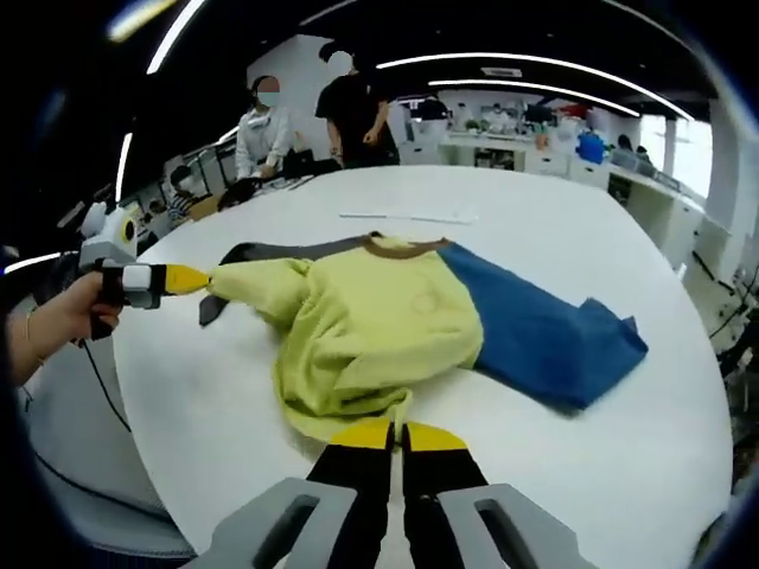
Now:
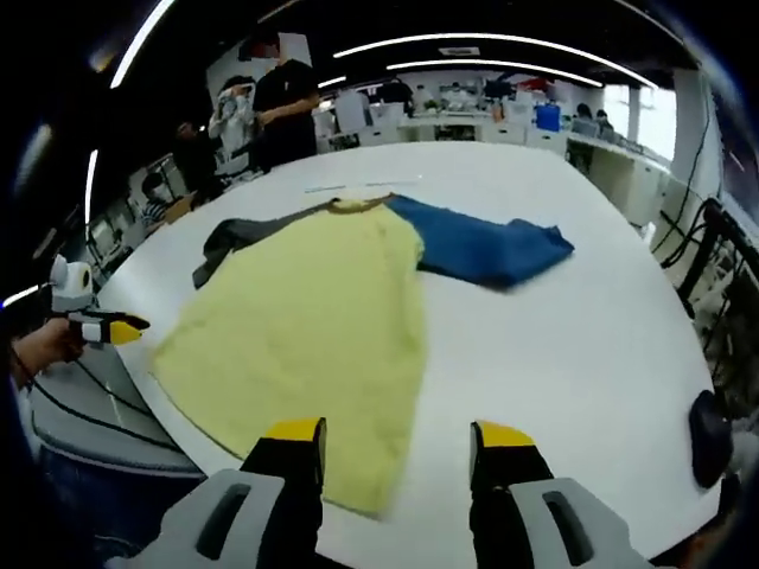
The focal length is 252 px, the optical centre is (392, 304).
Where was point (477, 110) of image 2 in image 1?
[516, 134]
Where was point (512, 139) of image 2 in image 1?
[555, 169]
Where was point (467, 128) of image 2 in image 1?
[507, 153]
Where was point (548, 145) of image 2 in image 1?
[592, 179]
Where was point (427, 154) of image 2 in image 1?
[473, 183]
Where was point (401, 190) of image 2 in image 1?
[454, 234]
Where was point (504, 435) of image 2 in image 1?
on the gripper
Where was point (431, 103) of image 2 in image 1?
[472, 123]
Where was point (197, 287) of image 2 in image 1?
[202, 325]
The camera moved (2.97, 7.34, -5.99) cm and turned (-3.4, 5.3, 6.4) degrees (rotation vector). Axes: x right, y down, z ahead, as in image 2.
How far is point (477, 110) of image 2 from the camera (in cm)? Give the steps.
Same point in image 1: (516, 134)
Lens distortion: too large to triangulate
Depth ≈ 406.5 cm
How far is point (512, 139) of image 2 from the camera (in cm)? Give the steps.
Same point in image 1: (555, 169)
Lens distortion: too large to triangulate
Depth ≈ 164.7 cm
